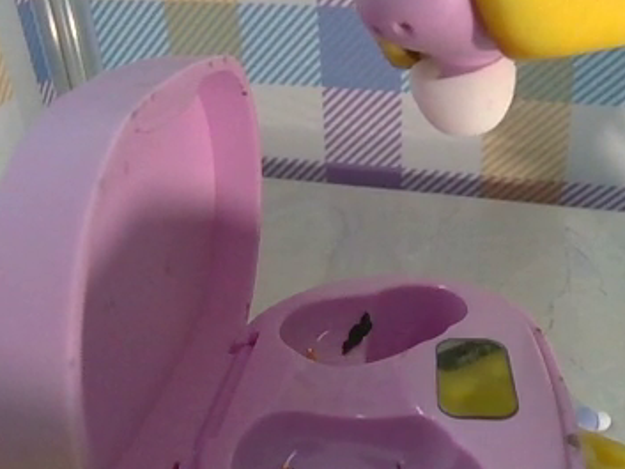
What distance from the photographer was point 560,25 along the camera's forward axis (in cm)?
6.2

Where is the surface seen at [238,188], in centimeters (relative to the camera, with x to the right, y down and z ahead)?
(-1.0, -0.6, 9.6)

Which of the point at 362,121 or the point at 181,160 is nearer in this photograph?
the point at 181,160

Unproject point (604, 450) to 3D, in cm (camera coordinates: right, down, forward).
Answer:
(3.2, 2.4, 7.4)

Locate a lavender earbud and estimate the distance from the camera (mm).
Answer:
(427,4), 66 mm

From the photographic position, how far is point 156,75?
2.67 inches

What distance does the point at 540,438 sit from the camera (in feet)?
0.21

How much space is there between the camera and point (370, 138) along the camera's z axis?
0.77 meters

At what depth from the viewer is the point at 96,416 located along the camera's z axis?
0.07 meters

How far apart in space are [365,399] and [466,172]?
70.0 cm

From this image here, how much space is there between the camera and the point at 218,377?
3.24 inches

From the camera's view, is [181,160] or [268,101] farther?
[268,101]

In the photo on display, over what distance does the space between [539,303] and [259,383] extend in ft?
1.58

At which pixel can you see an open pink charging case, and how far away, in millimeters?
(383, 464), 70 millimeters

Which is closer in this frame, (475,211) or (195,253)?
(195,253)

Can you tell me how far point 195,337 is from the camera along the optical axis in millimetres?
91

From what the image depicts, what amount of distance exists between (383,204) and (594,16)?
61.4 centimetres

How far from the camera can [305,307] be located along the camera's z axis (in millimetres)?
93

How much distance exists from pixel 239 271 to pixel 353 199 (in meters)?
0.59
